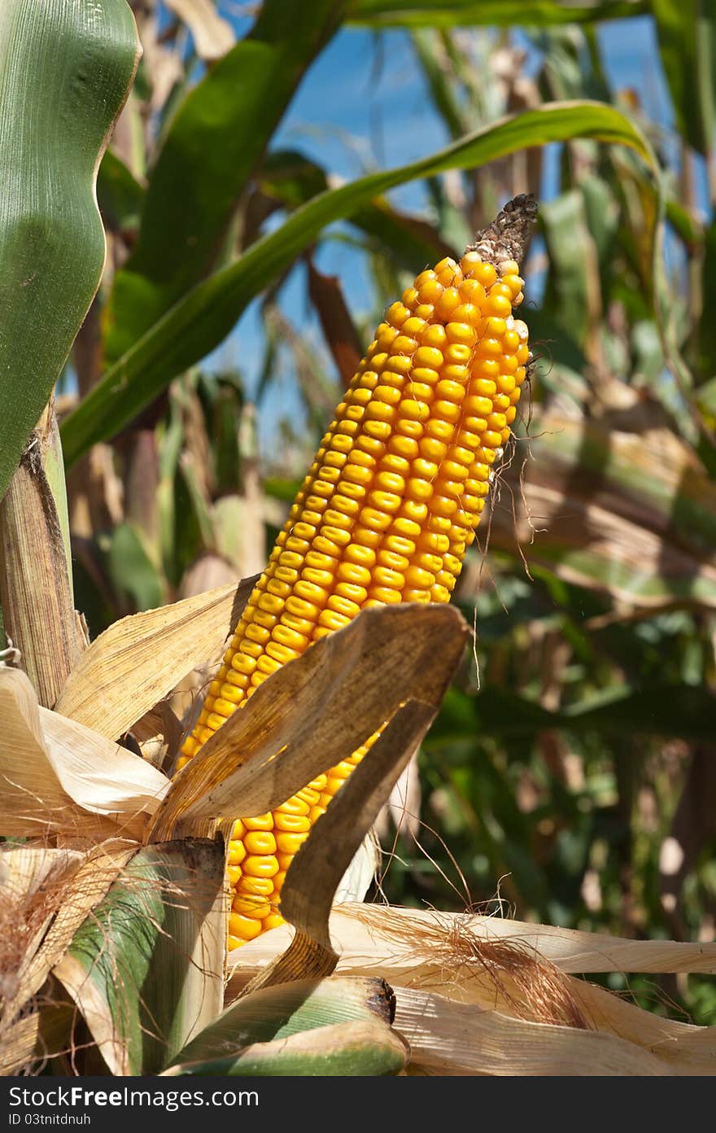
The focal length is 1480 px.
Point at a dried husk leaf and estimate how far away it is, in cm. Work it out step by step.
Location: (317, 711)
Edge pixels: (150, 834), (458, 612)
Apparent size = √((458 - 150)² + (834 - 612)²) = 380 px
True size ≈ 8.1 cm
Depth = focal length × true size / apparent size = 1480 × 8.1 / 380 = 31.5 cm
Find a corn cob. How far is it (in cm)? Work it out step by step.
Location: (382, 509)
Edge pixels: (229, 945), (518, 197)
Apparent size = √((518 - 229)² + (945 - 197)²) = 802 px
True size ≈ 19.7 cm
Depth = focal length × true size / apparent size = 1480 × 19.7 / 802 = 36.4 cm
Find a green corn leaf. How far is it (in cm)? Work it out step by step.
Location: (289, 242)
Edge pixels: (63, 433), (592, 102)
Apparent size = √((592 - 63)² + (433 - 102)²) = 624 px
True size ≈ 22.5 cm
Depth = focal length × true size / apparent size = 1480 × 22.5 / 624 = 53.4 cm
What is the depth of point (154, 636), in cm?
38.6
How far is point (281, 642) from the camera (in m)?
0.366
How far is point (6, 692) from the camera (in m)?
0.324
